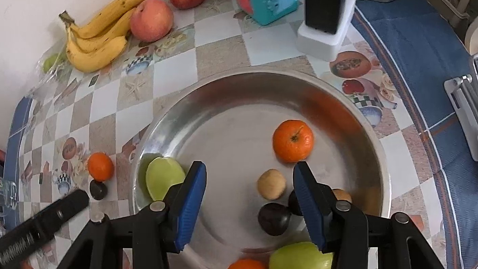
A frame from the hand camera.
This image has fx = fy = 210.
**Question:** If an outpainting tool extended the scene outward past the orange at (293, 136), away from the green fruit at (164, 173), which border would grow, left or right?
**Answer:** Right.

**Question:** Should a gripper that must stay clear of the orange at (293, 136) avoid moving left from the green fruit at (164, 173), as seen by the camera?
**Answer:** No.

